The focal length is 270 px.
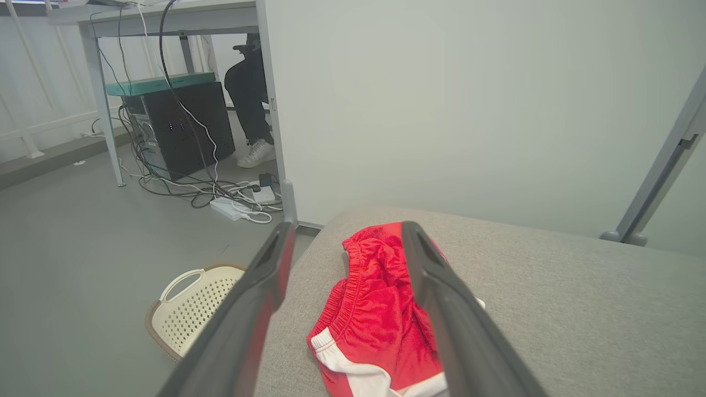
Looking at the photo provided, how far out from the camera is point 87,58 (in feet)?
3.63

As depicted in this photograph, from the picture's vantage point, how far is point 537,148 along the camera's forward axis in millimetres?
632

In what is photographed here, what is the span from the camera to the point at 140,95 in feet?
3.98

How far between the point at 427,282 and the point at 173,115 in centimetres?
170.2

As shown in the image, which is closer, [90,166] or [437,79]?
[437,79]

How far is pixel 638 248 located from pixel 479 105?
16.22 inches

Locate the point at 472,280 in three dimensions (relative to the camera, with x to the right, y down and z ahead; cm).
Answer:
(15.5, 8.7, 34.6)

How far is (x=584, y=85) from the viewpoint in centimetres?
54.2

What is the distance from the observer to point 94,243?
1.03m

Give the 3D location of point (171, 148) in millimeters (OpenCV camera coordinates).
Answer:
(-961, -343, 1418)

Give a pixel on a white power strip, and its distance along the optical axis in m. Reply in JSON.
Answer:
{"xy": [229, 208], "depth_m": 1.228}

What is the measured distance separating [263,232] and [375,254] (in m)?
0.85

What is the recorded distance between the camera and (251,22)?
0.75 m

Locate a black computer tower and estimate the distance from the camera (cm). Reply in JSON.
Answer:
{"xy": [181, 126], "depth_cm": 144.0}

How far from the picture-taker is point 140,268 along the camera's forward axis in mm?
918

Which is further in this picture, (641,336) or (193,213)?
(193,213)

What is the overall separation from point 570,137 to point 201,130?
1.72 m

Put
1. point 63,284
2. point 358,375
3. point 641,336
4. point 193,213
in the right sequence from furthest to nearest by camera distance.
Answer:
1. point 193,213
2. point 63,284
3. point 641,336
4. point 358,375

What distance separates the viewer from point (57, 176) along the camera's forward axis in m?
1.57
